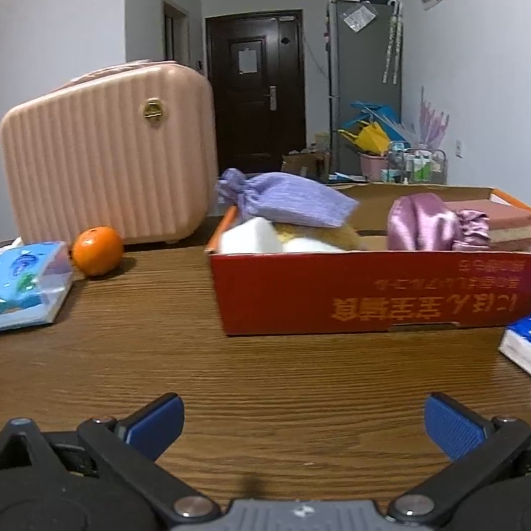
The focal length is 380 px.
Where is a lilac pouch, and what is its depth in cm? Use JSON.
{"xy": [275, 196], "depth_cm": 32.5}
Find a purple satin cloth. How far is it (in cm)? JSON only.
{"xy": [421, 221], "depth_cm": 27.8}
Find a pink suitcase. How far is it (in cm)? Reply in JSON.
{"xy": [118, 148], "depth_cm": 39.5}
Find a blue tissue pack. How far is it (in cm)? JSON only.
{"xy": [16, 288], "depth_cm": 28.5}
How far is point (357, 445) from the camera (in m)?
0.202
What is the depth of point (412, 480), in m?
0.179
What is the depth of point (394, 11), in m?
2.223
